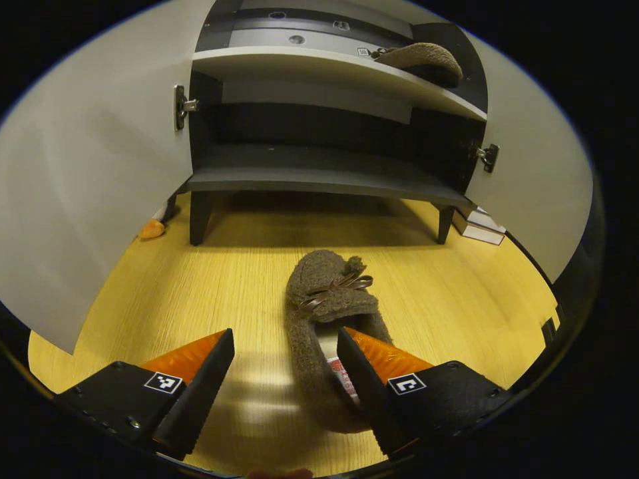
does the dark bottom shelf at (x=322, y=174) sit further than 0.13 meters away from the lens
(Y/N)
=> Y.
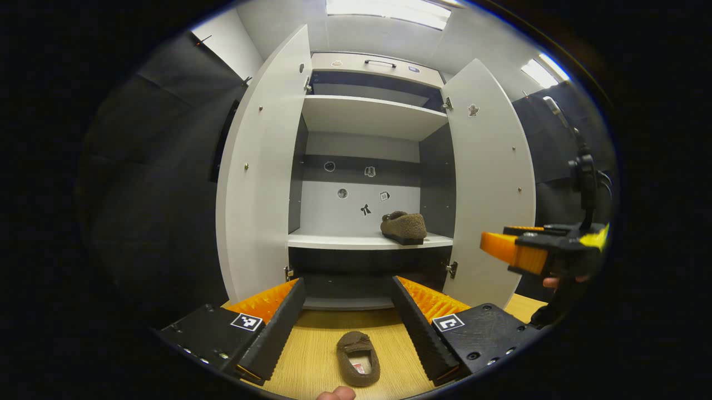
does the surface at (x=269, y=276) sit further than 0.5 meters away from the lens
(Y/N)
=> N.
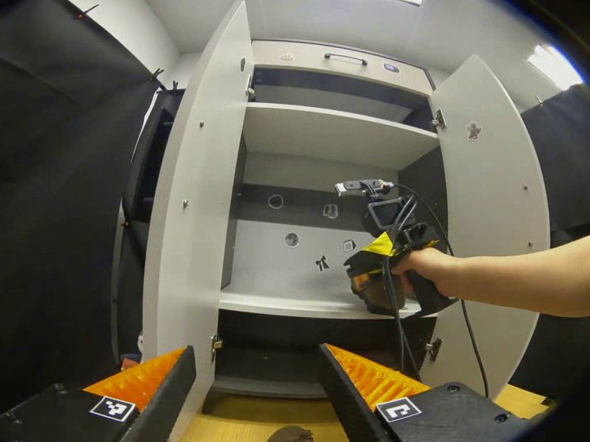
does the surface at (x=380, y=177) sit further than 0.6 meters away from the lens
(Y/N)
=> Y.
